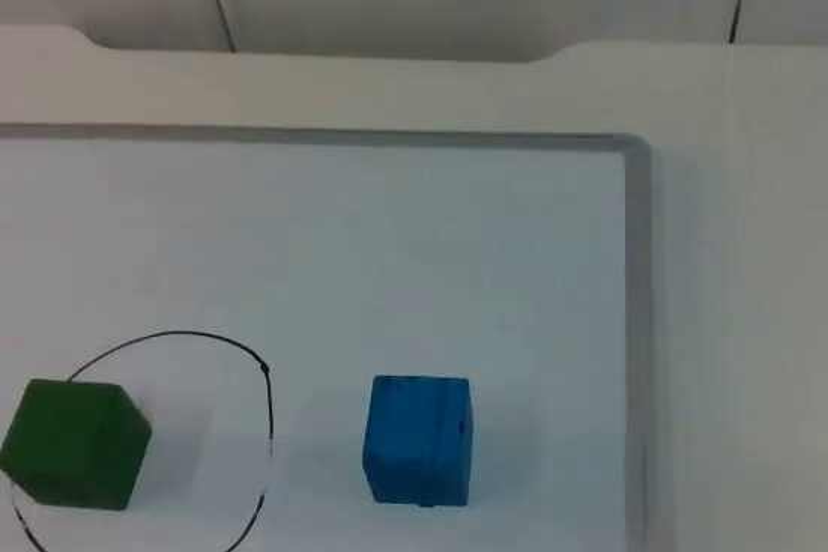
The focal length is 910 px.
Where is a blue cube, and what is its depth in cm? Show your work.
Location: (418, 438)
Endpoints: (415, 504), (420, 376)
Size in the image = sqrt((420 - 415)**2 + (504 - 376)**2) = 128 px
Actual size ~ 6.7 cm
Distance from the camera = focal length * actual size / size in the image = 910 * 6.7 / 128 = 47.6 cm
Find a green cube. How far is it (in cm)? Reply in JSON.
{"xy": [74, 444], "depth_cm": 45.5}
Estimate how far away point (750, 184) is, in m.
0.593
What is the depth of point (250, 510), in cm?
48.4
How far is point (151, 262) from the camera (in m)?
0.584
